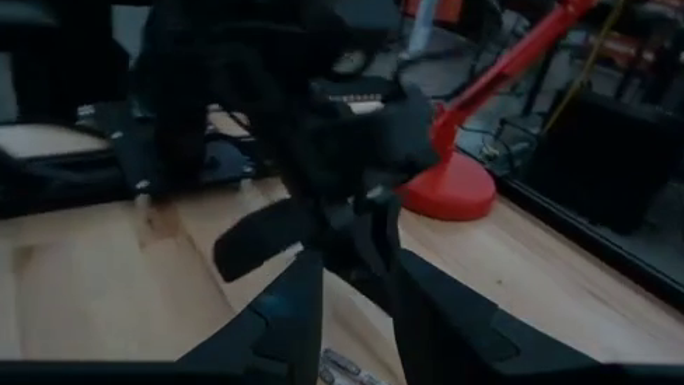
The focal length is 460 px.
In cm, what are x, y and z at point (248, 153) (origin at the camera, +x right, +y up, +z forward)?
(-10.5, 4.4, 50.6)

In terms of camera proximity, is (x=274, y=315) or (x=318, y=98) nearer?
(x=274, y=315)

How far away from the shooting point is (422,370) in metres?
0.084

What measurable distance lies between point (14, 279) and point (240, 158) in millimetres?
240

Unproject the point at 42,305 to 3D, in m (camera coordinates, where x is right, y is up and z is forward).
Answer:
(-0.209, -0.079, 0.303)

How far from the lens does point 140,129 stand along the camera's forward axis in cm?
48.5

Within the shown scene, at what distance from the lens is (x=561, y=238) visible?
0.529 metres

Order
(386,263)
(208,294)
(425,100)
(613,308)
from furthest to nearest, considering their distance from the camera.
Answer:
1. (613,308)
2. (208,294)
3. (386,263)
4. (425,100)

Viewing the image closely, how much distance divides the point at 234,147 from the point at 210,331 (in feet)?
0.792

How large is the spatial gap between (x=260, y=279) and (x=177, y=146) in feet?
0.520

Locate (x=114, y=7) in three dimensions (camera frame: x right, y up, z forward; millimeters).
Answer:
(-378, 307, 728)

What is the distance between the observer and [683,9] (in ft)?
8.178

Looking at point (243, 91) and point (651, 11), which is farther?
point (651, 11)

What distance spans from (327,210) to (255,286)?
12.0 cm

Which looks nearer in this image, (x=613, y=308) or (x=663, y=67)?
(x=613, y=308)

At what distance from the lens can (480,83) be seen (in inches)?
21.15

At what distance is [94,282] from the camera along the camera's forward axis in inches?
13.06

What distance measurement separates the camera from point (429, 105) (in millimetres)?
289

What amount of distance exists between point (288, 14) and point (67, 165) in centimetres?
29.8

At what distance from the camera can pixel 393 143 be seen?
26.9 centimetres

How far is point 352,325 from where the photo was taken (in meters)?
0.352

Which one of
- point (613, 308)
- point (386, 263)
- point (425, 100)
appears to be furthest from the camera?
point (613, 308)

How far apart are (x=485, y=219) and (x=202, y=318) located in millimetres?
342
